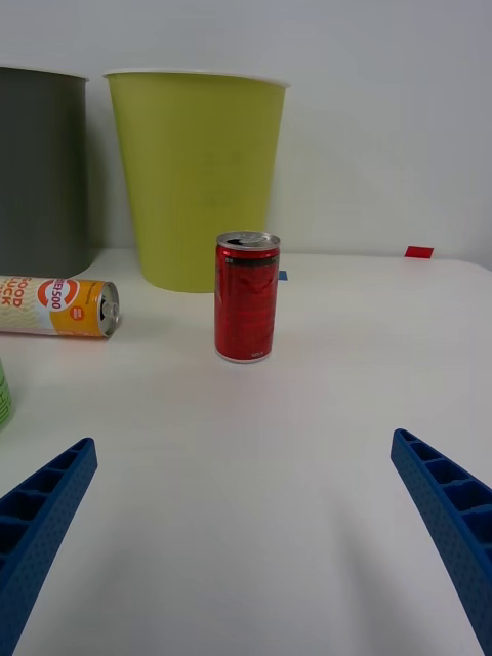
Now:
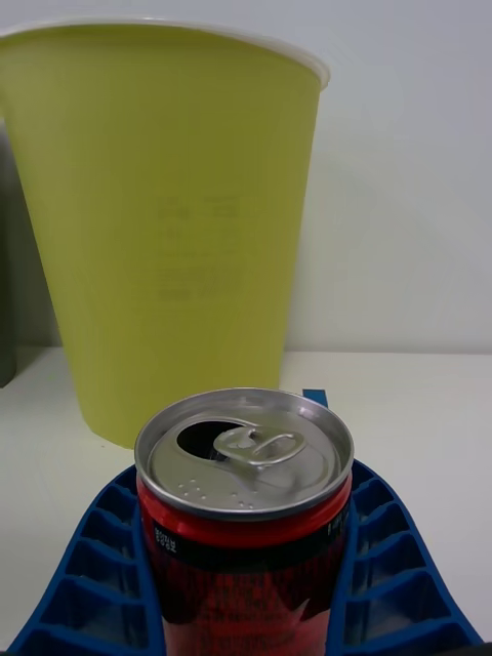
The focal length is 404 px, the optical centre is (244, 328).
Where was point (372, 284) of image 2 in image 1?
[319, 208]
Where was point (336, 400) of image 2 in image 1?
[292, 275]
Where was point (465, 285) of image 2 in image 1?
[378, 210]
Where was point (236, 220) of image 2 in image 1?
[239, 166]
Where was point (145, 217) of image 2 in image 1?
[195, 163]
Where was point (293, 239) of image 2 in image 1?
[268, 176]
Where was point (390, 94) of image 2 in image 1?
[330, 83]
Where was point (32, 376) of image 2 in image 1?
[102, 264]
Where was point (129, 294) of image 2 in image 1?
[184, 204]
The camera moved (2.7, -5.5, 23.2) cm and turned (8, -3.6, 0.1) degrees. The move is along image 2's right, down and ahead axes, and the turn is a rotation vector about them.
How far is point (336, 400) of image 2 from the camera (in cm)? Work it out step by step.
Match in image 1: (292, 275)
Lens distortion: small
Without the rotation = (292, 275) rotated by (-8, 3.6, -0.1) degrees = (317, 331)
Disparity in y = 331 - 400 = -69 px
Pixels from centre = 331 - 328 = 3 px
Depth = (focal length · move down - pixels from centre · move ahead) / disparity = (404 · (-5.5) - 3 · 23.2) / (-69) = (-2222 - 69.6) / (-69) = -2291.6 / (-69) = 33.2 cm
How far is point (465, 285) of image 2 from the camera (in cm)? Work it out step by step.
Match in image 1: (378, 210)
Lens distortion: small
Without the rotation = (378, 210) rotated by (-8, 3.6, -0.1) degrees = (402, 267)
Disparity in x = 402 - 465 = -63 px
Pixels from centre = 402 - 244 = 158 px
Depth = (focal length · move right - pixels from centre · move ahead) / disparity = (404 · 2.7 - 158 · 23.2) / (-63) = (1090.8 - 3665.6) / (-63) = -2574.8 / (-63) = 40.9 cm
